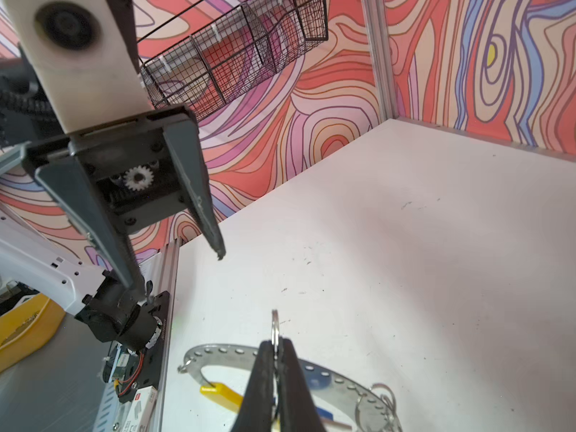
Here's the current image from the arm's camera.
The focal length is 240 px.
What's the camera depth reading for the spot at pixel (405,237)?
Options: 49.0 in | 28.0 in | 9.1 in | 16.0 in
16.0 in
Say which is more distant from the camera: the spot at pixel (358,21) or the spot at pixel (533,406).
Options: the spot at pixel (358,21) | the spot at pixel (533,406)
the spot at pixel (358,21)
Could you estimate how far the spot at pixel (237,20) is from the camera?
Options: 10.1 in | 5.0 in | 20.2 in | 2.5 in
20.2 in
